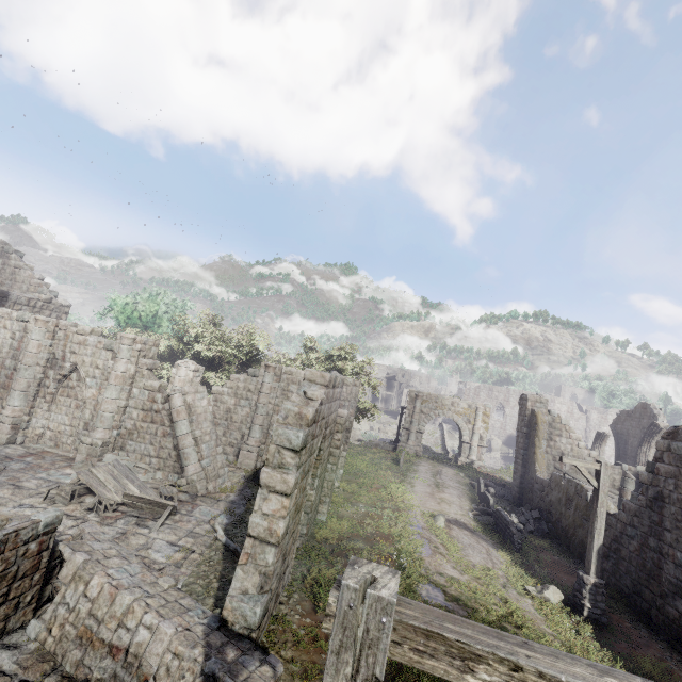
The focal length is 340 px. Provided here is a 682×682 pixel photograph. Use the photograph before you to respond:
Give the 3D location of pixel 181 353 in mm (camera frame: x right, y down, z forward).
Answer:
(-13089, 1007, 28016)

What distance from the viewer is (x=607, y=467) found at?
11.1 m

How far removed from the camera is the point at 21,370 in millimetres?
16047

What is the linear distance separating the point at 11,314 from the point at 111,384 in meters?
7.18

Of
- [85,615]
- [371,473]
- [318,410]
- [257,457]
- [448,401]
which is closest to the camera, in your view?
[85,615]

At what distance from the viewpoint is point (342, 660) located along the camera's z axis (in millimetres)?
1649

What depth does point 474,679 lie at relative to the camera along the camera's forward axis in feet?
5.15

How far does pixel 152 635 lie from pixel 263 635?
2.63 m

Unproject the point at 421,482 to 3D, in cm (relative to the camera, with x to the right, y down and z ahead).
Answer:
(525, 922, 2227)

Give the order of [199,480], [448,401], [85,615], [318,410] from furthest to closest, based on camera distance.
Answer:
[448,401] > [199,480] > [318,410] > [85,615]

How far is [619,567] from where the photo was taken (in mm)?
12664

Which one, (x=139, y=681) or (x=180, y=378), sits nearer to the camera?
(x=139, y=681)

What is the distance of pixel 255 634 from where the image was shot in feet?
21.6

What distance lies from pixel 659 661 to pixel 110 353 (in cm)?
2245

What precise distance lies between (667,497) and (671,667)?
4.57 m

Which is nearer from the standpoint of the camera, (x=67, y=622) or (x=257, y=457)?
(x=67, y=622)

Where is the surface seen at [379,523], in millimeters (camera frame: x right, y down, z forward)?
(1666, 7830, 14609)

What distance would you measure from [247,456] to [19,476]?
31.0 feet

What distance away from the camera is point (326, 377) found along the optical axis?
10.0 meters

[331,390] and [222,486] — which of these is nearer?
[331,390]

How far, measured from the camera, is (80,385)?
54.2 feet

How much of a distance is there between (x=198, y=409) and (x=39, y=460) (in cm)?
672

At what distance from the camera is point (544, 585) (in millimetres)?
11531
